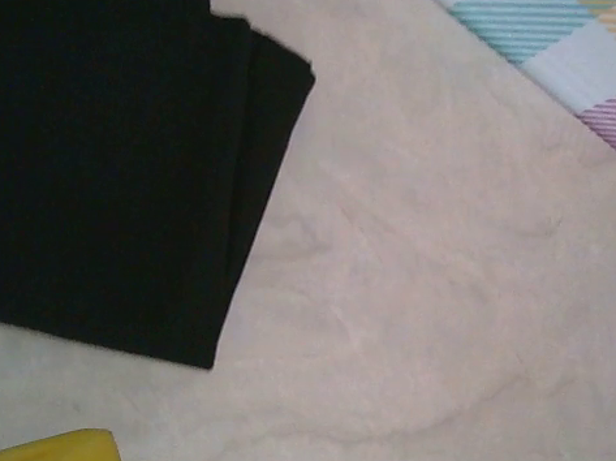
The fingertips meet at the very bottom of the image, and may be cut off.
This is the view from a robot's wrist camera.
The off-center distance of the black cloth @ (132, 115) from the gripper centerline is 12.3 cm left.
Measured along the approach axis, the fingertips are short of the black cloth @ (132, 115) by 20.0 cm.
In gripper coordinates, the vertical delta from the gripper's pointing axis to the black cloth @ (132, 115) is 2.6 cm up.
